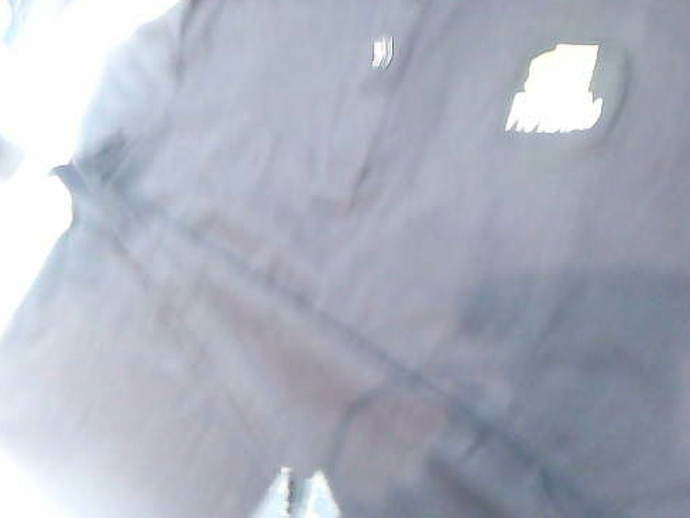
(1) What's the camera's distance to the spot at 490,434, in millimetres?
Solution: 241 mm
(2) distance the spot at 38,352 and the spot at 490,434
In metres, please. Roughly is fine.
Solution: 0.35 m
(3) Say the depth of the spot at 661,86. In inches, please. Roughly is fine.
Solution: 10 in
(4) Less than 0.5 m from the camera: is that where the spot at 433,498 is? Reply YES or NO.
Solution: YES
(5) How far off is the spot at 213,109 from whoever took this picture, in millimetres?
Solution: 450 mm
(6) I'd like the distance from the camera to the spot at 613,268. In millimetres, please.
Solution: 236 mm
